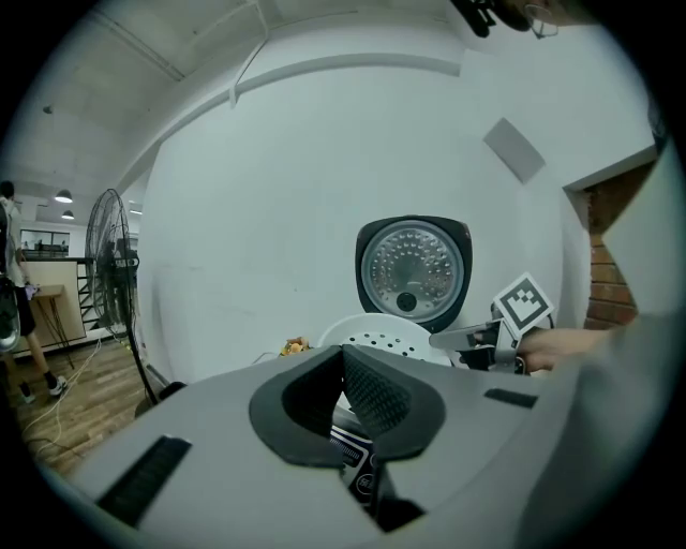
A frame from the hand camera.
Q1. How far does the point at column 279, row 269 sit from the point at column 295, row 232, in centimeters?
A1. approx. 14.0 centimeters

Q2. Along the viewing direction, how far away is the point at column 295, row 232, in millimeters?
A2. approx. 526 millimeters

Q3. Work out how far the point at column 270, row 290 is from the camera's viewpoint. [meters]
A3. approx. 0.545 meters

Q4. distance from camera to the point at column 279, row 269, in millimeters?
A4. approx. 538 millimeters

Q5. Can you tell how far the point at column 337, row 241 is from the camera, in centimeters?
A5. approx. 50.4 centimeters

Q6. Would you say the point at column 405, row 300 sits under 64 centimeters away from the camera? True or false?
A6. true

